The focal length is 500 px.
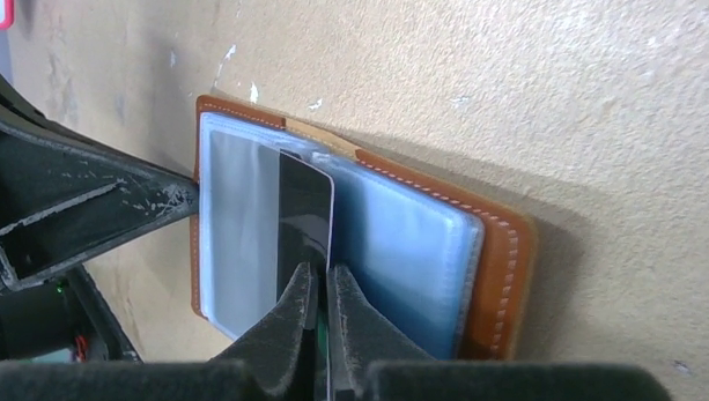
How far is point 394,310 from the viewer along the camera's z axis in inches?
5.05

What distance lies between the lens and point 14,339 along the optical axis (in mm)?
387

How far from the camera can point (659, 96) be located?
9.2cm

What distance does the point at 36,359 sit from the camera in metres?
0.40

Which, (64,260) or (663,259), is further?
(64,260)

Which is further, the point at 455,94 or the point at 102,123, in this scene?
the point at 102,123

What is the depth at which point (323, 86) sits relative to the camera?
0.518ft

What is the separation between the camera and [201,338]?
0.26 meters

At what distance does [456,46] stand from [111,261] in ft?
1.08

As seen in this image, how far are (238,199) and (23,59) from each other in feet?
1.38

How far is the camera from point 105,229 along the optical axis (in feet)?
0.67

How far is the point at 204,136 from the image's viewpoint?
199 millimetres

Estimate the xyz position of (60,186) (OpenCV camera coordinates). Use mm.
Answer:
(-119, -6, 197)

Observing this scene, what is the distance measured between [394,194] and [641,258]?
0.177 ft

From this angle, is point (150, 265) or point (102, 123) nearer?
point (150, 265)

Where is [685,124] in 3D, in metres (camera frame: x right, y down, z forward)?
(0.057, -0.013, 0.090)

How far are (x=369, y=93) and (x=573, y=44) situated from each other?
0.06 metres
